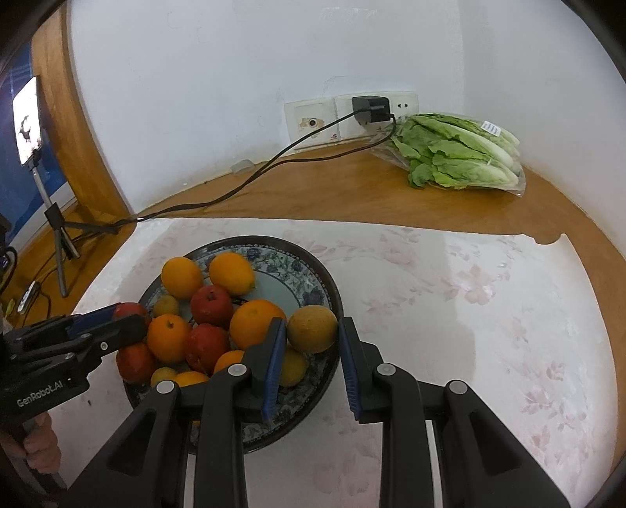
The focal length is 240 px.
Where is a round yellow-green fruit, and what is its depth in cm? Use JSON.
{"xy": [312, 330], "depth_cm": 11.2}
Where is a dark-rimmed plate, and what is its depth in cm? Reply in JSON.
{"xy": [270, 241], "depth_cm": 20.0}
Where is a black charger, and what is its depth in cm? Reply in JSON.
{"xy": [371, 108], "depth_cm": 30.1}
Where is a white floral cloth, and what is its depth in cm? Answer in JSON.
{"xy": [449, 312], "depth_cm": 14.8}
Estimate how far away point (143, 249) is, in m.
0.26
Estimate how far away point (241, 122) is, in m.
0.33
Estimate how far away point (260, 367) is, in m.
0.08
